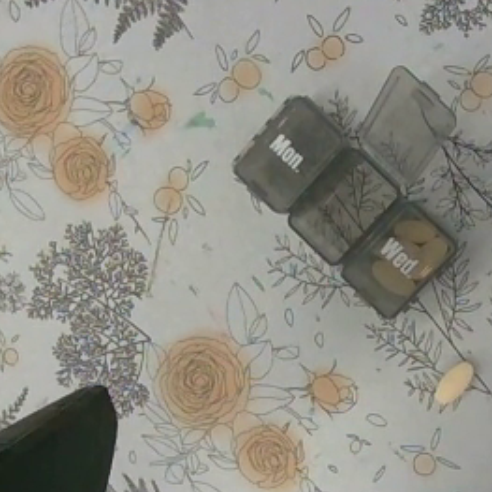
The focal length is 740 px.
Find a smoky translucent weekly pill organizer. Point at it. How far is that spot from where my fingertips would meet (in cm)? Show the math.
Where the fingertips would meet: at (312, 408), depth ≈ 14.9 cm
Smoky translucent weekly pill organizer: at (341, 188), depth ≈ 27.1 cm
Forward = object depth - fingertip depth = 27.1 - 14.9 = 12.2 cm
Right of the fingertips ≈ 0.9 cm
Down from the fingertips ≈ -6.5 cm
Straight-line distance = √(forward² + right² + down²) = √(12.2² + 0.9² + (-6.5)²) = 13.9 cm
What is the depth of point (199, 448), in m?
0.312
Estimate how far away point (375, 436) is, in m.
0.297
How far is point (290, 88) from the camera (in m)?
0.295
